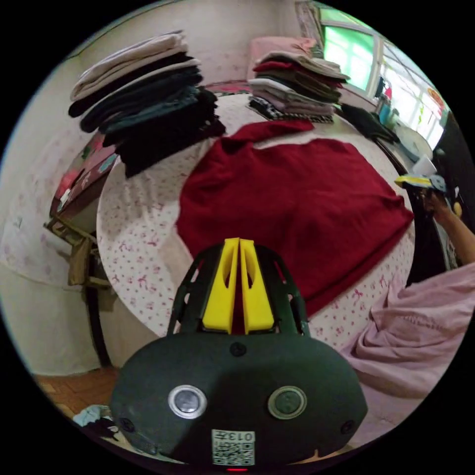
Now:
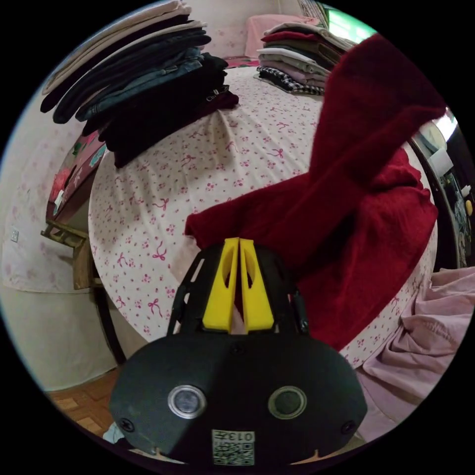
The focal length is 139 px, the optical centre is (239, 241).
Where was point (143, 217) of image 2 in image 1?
[144, 216]
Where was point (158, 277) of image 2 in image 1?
[149, 258]
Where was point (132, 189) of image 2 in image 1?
[138, 194]
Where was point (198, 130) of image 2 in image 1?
[192, 154]
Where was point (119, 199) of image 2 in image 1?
[127, 201]
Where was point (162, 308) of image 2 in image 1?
[148, 282]
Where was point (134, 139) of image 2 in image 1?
[143, 156]
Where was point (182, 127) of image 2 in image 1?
[181, 150]
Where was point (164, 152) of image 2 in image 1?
[164, 169]
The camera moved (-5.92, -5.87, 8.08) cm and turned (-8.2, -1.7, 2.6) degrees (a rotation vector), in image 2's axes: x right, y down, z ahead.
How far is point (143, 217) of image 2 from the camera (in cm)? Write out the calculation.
In image 1: (144, 216)
Lens distortion: too large to triangulate
Depth by eye ≈ 26.0 cm
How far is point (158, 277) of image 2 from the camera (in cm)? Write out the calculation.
In image 1: (149, 258)
Lens distortion: too large to triangulate
Depth by eye ≈ 22.9 cm
